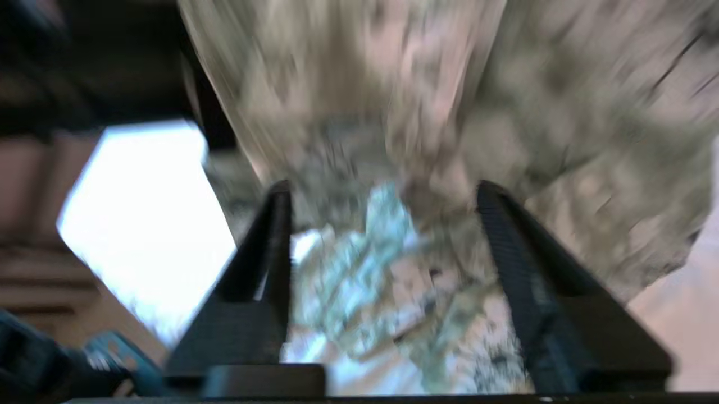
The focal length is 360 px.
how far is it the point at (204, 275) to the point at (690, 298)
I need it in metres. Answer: Roughly 0.657 m.
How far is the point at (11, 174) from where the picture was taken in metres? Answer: Roughly 1.273 m.
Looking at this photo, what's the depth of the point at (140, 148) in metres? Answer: Roughly 0.768 m.
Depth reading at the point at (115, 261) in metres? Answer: Roughly 0.696 m.
